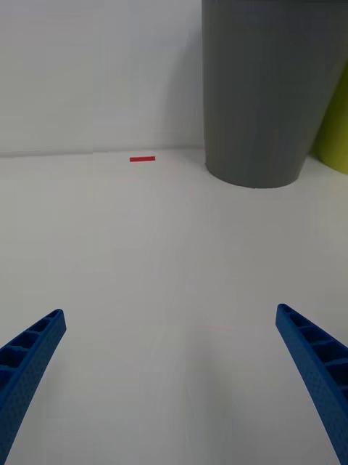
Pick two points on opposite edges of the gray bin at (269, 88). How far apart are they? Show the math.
Physical span ~ 16.9 cm
Opposite edges: (203, 94), (332, 94)
Apparent span = 332 - 203 = 129 px
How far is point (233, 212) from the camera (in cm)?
37.2
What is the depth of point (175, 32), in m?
0.429
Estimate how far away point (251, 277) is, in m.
0.277
